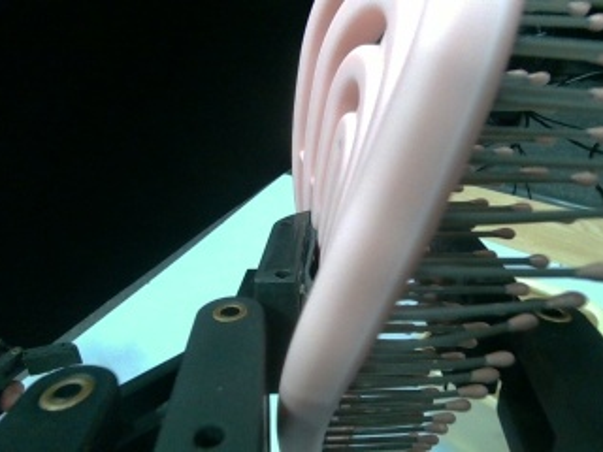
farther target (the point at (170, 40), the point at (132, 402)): The point at (170, 40)
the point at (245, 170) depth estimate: 1.323 m
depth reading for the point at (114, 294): 1.116 m
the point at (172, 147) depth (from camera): 1.120 m
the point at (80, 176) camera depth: 0.964 m
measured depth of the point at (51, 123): 0.893 m
